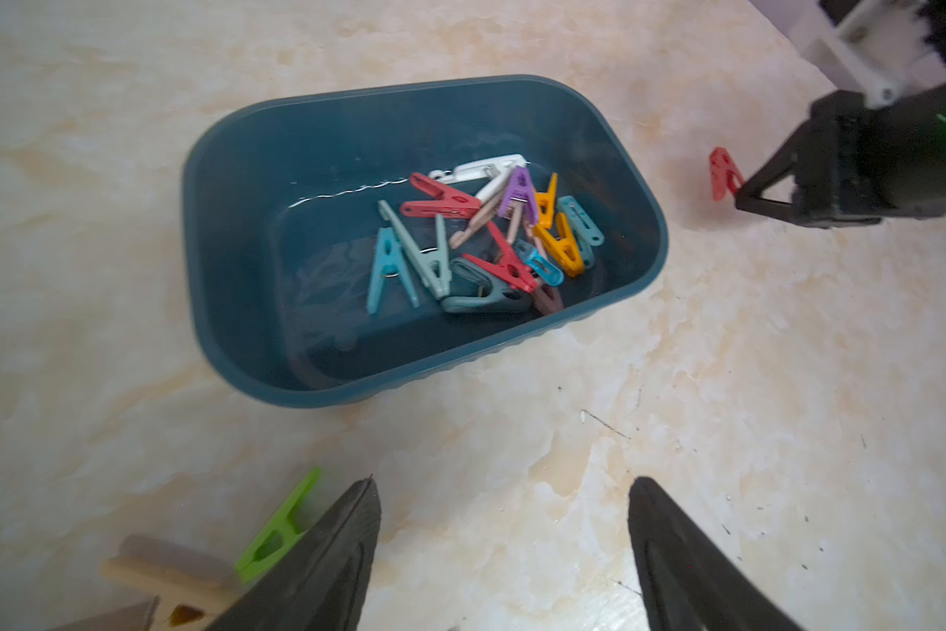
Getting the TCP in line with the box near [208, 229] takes 5 inches to the left and 2 inches up.
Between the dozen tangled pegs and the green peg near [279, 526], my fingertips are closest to the green peg.
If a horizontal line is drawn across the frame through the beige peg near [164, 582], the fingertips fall above it.
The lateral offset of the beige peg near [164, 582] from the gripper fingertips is 6 inches to the left.
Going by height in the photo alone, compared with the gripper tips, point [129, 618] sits lower.
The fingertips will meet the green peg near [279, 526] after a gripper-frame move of 4 inches to the left, 3 inches down and 2 inches forward.
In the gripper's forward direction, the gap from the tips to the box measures 4 inches.
